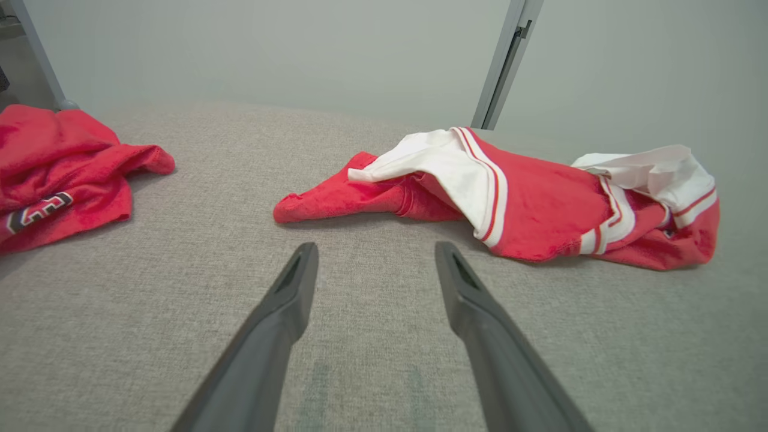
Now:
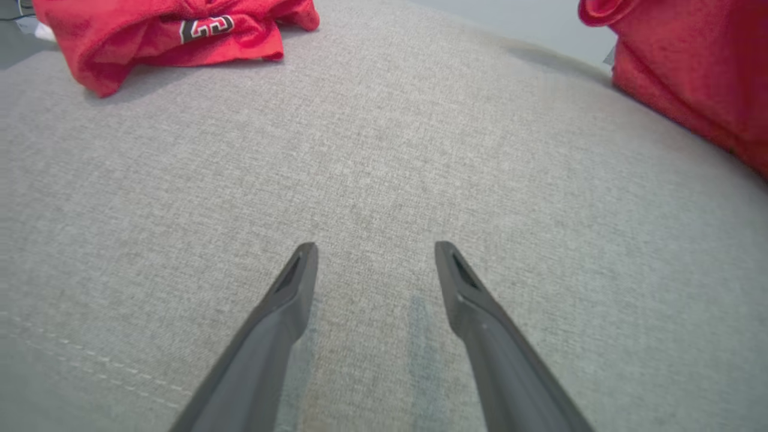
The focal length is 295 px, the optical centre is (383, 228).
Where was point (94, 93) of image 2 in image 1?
out of view
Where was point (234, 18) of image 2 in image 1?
[71, 192]
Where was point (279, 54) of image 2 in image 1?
[126, 215]
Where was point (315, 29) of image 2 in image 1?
[172, 171]
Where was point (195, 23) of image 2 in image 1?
[26, 211]
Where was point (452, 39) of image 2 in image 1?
[314, 148]
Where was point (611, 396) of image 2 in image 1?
out of view
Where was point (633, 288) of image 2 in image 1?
hidden
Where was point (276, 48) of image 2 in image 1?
[121, 211]
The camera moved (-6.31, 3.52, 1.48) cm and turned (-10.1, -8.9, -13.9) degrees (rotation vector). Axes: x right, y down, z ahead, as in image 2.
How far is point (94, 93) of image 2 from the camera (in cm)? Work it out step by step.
In image 1: out of view, so can't triangulate
Depth ~ 16.6 cm
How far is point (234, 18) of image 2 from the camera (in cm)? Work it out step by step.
In image 1: (71, 192)
Lens distortion: too large to triangulate
Depth ~ 18.8 cm
